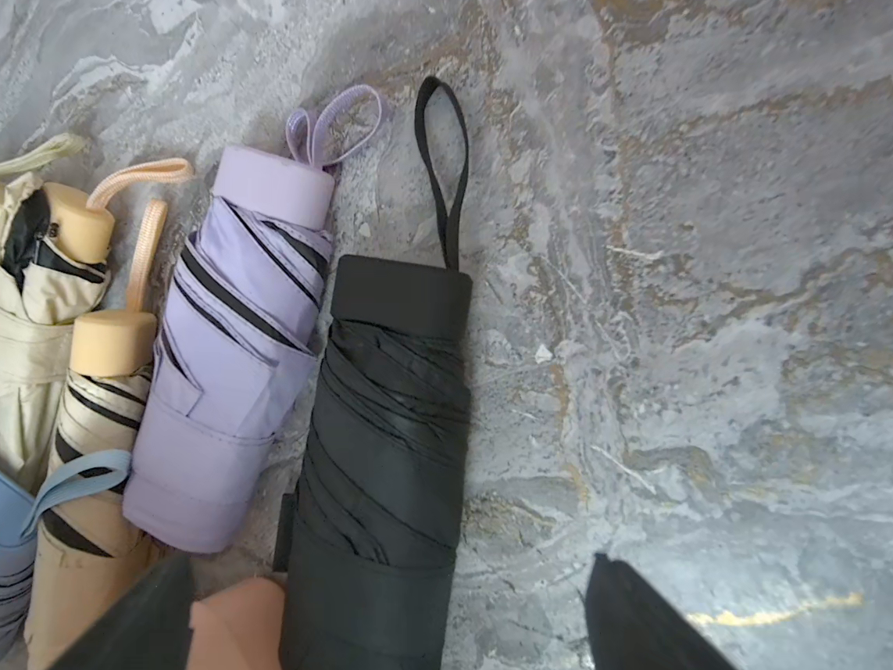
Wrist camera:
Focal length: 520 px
### Which way, left or right, should the black umbrella at (380, 476) be dragged across the image to reach the purple umbrella at (234, 356)?
Left

### If the purple umbrella at (234, 356) were slid to the black umbrella at (380, 476), which way would it move in the image, down or up?
Down

